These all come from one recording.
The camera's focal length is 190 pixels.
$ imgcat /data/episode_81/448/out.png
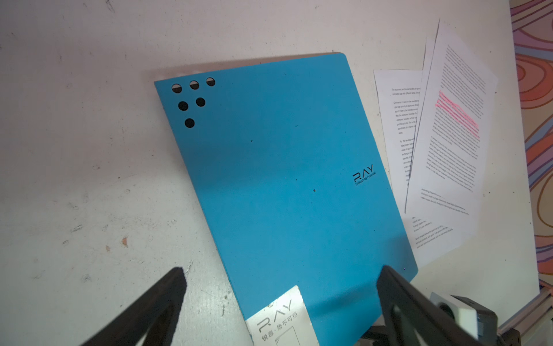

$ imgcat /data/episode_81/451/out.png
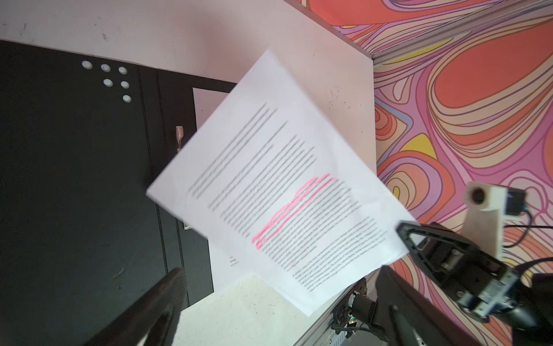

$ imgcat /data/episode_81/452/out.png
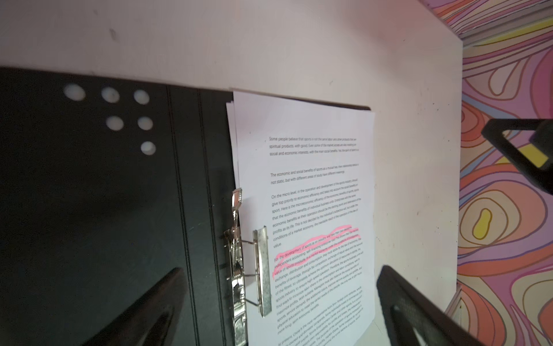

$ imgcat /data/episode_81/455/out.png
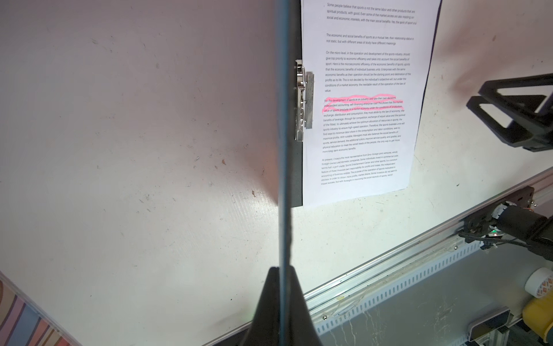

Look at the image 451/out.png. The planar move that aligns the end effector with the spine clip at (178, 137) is 0.133 m left and 0.006 m up.
